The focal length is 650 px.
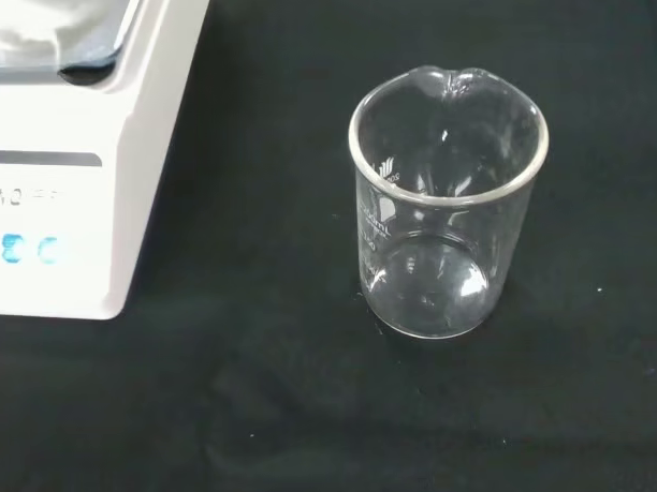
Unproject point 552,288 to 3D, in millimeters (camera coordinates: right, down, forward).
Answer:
(102, 20, 300)

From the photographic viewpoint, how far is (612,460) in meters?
0.258

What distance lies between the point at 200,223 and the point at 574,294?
7.16 inches

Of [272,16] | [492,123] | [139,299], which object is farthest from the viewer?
[272,16]

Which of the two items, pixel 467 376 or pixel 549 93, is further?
pixel 549 93

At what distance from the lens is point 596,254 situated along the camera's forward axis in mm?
308

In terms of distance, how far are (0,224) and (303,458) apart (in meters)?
0.166

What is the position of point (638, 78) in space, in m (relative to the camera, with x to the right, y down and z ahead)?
(0.171, -0.093, 0.366)

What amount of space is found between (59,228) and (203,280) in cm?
6.7

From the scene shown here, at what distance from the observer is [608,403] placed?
270 mm

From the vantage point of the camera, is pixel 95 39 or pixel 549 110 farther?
pixel 549 110

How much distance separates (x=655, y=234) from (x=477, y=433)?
0.437ft

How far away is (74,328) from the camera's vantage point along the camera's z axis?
0.991ft

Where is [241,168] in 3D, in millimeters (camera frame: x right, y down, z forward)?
(-46, -41, 347)

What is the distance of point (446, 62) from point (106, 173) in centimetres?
20.2

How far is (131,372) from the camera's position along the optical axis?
0.949 feet

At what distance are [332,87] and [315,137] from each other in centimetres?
3.9

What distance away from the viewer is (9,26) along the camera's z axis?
311mm

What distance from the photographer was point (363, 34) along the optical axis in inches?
15.60

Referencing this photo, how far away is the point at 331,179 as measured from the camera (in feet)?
1.116

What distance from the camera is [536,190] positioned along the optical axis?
0.330m

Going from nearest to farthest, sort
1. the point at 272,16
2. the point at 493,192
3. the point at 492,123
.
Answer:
the point at 493,192 < the point at 492,123 < the point at 272,16

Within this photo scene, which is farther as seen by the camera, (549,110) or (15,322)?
(549,110)
